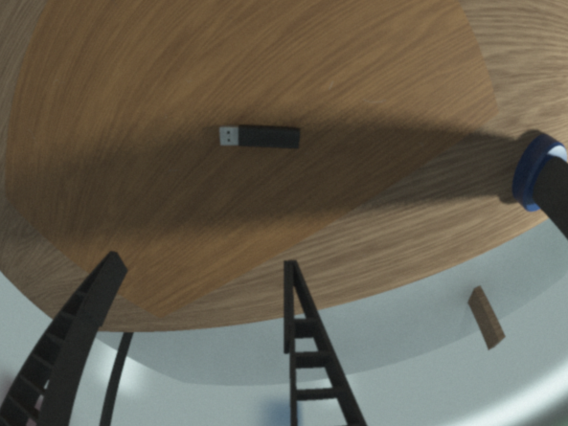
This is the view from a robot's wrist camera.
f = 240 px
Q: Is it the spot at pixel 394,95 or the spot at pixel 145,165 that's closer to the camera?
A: spot at pixel 394,95
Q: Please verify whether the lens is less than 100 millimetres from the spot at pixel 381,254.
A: No.
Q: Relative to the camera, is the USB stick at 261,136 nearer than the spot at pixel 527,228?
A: Yes.
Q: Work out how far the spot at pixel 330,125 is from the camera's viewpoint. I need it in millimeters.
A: 144
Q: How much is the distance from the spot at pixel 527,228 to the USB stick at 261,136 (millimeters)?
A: 373
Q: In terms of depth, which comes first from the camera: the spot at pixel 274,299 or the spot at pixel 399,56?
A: spot at pixel 399,56
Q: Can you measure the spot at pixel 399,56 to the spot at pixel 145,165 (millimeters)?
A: 193
